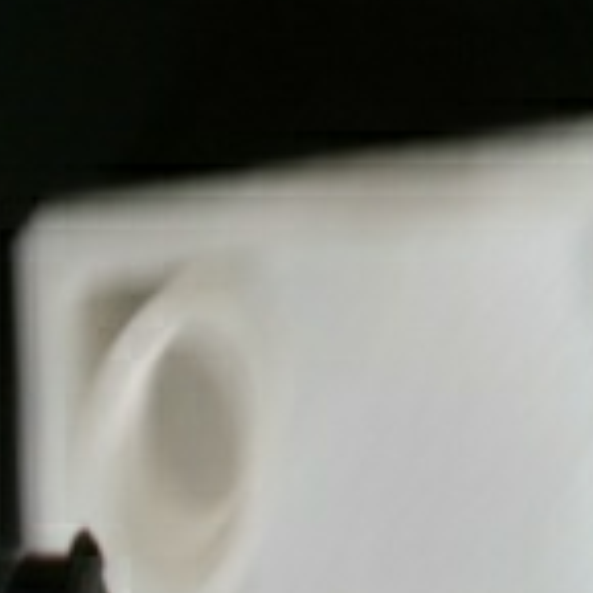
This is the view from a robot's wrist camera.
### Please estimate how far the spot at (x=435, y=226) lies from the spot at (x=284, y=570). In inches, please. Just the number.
2.2

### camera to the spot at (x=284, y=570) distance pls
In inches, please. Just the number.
5.9

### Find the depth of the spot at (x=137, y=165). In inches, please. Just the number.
5.7

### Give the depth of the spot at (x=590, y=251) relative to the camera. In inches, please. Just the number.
5.5

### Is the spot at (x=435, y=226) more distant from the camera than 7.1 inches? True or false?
False

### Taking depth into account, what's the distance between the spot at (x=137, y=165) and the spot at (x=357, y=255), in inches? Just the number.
2.0

